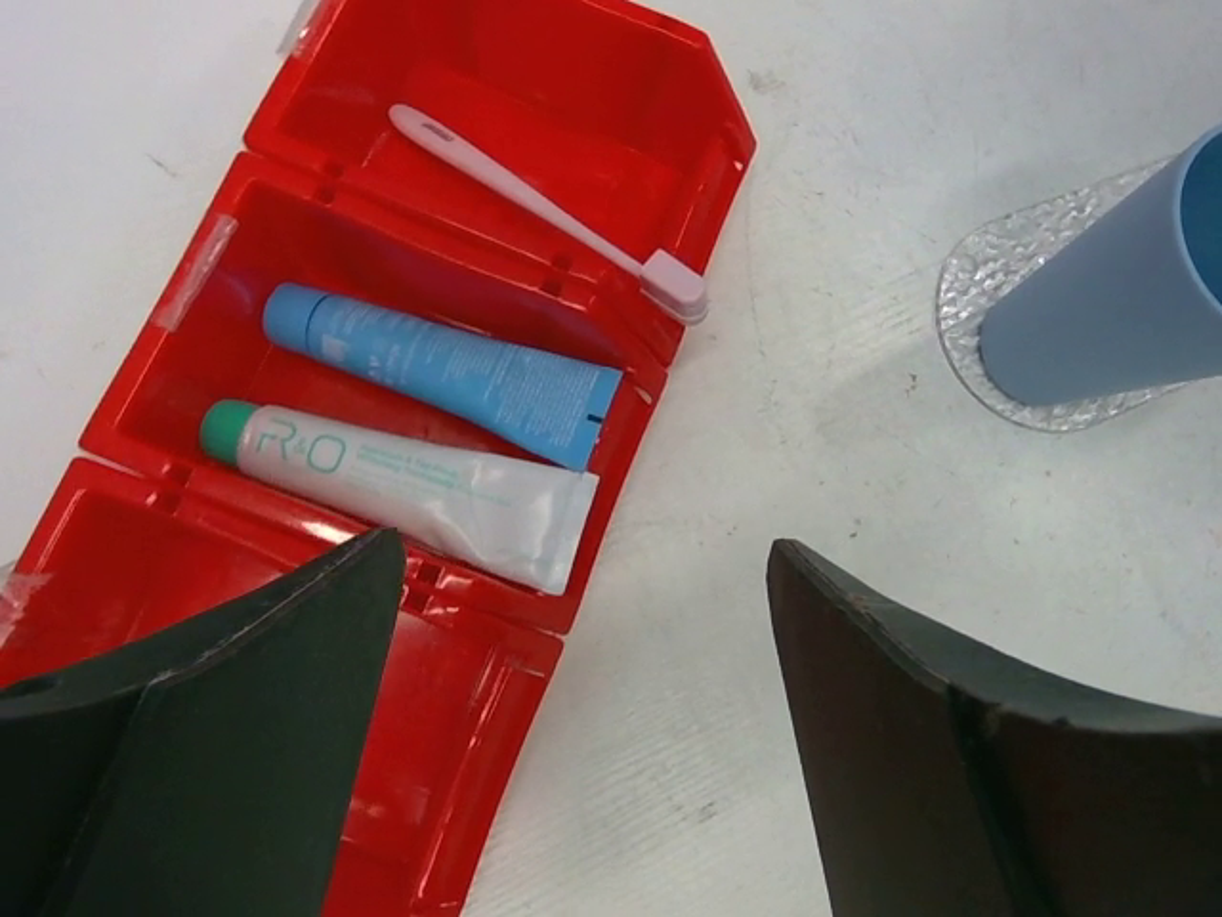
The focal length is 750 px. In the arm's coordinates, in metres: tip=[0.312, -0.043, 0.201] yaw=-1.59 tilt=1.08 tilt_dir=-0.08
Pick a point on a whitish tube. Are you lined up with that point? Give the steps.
Whitish tube: at (503, 514)
Where the gripper would land, going straight down: (553, 581)
Offset right in the image ~ -0.019 m
Offset up in the image ~ 0.025 m
Image right, in the arm's axes = (cos(yaw), sin(yaw)) = (cos(-1.59), sin(-1.59)) = (-0.019, -1.000)
Image up, in the arm's axes = (-sin(yaw), cos(yaw)) = (1.000, -0.019)
Move = offset right * image right + offset up * image up = -0.019 * (-0.019, -1.000) + 0.025 * (1.000, -0.019) = (0.025, 0.019) m
Goal = tip + move = (0.312, -0.043) + (0.025, 0.019) = (0.337, -0.024) m
Distance to move = sqrt(0.025**2 + 0.019**2) = 0.031 m
Lined up (within 0.02 m)? 0.031 >= 0.02, so no
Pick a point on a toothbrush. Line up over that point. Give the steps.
Toothbrush: at (673, 285)
Where the gripper would land, going straight down: (553, 581)
Offset right in the image ~ 0.042 m
Offset up in the image ~ 0.113 m
Image right, in the arm's axes = (cos(yaw), sin(yaw)) = (cos(-1.59), sin(-1.59)) = (-0.019, -1.000)
Image up, in the arm's axes = (-sin(yaw), cos(yaw)) = (1.000, -0.019)
Move = offset right * image right + offset up * image up = 0.042 * (-0.019, -1.000) + 0.113 * (1.000, -0.019) = (0.112, -0.044) m
Goal = tip + move = (0.312, -0.043) + (0.112, -0.044) = (0.424, -0.087) m
Distance to move = sqrt(0.112**2 + (-0.044)**2) = 0.120 m
Lined up before moving (within 0.02 m)? 0.120 >= 0.02, so no
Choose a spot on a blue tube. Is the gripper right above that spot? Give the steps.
Blue tube: at (541, 400)
Where the gripper would land, going straight down: (553, 581)
Offset right in the image ~ -0.006 m
Offset up in the image ~ 0.072 m
Image right, in the arm's axes = (cos(yaw), sin(yaw)) = (cos(-1.59), sin(-1.59)) = (-0.019, -1.000)
Image up, in the arm's axes = (-sin(yaw), cos(yaw)) = (1.000, -0.019)
Move = offset right * image right + offset up * image up = -0.006 * (-0.019, -1.000) + 0.072 * (1.000, -0.019) = (0.072, 0.005) m
Goal = tip + move = (0.312, -0.043) + (0.072, 0.005) = (0.384, -0.038) m
Distance to move = sqrt(0.072**2 + 0.005**2) = 0.072 m
Lined up (within 0.02 m)? 0.072 >= 0.02, so no
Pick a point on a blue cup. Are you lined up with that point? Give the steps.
Blue cup: at (1117, 316)
Where the gripper would land, going straight down: (553, 581)
Offset right in the image ~ 0.209 m
Offset up in the image ~ 0.101 m
Image right, in the arm's axes = (cos(yaw), sin(yaw)) = (cos(-1.59), sin(-1.59)) = (-0.019, -1.000)
Image up, in the arm's axes = (-sin(yaw), cos(yaw)) = (1.000, -0.019)
Move = offset right * image right + offset up * image up = 0.209 * (-0.019, -1.000) + 0.101 * (1.000, -0.019) = (0.097, -0.211) m
Goal = tip + move = (0.312, -0.043) + (0.097, -0.211) = (0.409, -0.254) m
Distance to move = sqrt(0.097**2 + (-0.211)**2) = 0.232 m
Lined up (within 0.02 m)? 0.232 >= 0.02, so no
